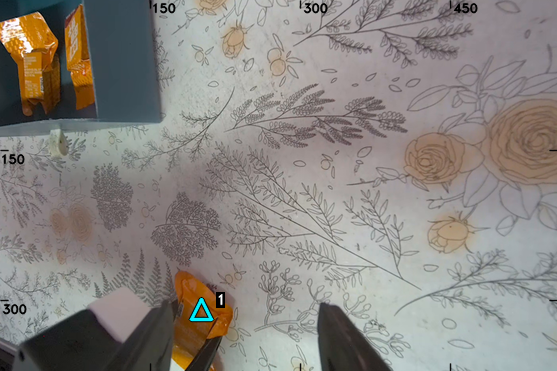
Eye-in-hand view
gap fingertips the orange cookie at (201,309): 5 in.
